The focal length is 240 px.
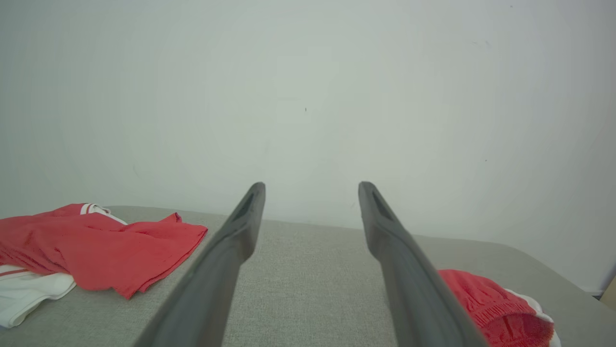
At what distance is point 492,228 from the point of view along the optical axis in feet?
2.524

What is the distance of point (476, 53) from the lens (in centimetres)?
60.3

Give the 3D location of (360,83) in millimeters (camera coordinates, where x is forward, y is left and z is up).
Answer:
(601, -127, 260)

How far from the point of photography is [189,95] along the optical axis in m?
0.565

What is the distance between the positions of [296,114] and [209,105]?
0.712 feet

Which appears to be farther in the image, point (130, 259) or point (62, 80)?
point (62, 80)

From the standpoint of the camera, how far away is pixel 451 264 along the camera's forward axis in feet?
1.483

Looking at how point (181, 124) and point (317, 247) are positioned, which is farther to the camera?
point (181, 124)

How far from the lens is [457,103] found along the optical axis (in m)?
0.641

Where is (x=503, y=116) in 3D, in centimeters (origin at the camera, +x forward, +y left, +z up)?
(66.2, -55.3, 19.5)

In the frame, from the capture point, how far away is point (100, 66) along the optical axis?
52.5 centimetres

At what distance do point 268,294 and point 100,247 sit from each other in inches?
8.81

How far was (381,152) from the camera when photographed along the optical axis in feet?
2.162

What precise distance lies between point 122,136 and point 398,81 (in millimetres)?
715

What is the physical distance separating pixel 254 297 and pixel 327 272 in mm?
121

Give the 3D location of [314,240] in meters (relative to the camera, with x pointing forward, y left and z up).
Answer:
(0.449, -0.008, -0.108)

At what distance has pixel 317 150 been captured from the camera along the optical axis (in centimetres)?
63.7

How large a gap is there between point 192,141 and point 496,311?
25.89 inches

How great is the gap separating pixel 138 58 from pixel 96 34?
0.104m

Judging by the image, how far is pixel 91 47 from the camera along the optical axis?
51.2cm

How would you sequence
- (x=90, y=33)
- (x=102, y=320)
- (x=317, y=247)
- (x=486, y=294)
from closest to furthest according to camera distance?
(x=102, y=320) → (x=486, y=294) → (x=317, y=247) → (x=90, y=33)

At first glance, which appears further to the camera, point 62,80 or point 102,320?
point 62,80

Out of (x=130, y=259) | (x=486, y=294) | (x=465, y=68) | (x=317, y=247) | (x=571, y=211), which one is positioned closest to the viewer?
(x=486, y=294)
